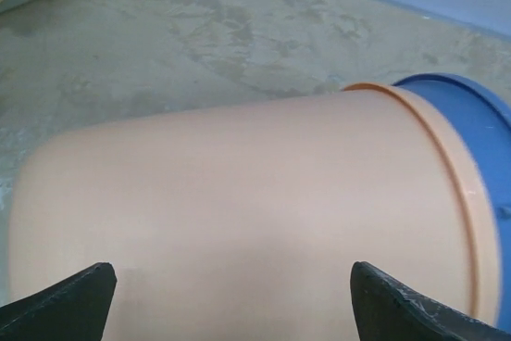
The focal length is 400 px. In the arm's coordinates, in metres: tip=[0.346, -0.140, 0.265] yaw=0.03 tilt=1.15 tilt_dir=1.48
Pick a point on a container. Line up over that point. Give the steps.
Container: pixel (222, 265)
Going straight down, the gripper lands at: (222, 275)
Offset right in the picture ≈ 0.000 m
Offset up in the picture ≈ 0.004 m
Picture right, in the arm's axes = (cos(yaw), sin(yaw)) = (cos(0.03), sin(0.03)) = (1.000, 0.030)
Picture up, in the arm's axes = (-sin(yaw), cos(yaw)) = (-0.030, 1.000)
Move = offset right × picture right + offset up × picture up = 0.000 × (1.000, 0.030) + 0.004 × (-0.030, 1.000) = (0.000, 0.004) m
Target = tip + move = (0.346, -0.140) + (0.000, 0.004) = (0.346, -0.136) m
Length of the move = √(0.000² + 0.004²) = 0.004 m
Lined up already (within 0.02 m)? 0.004 < 0.02, so yes
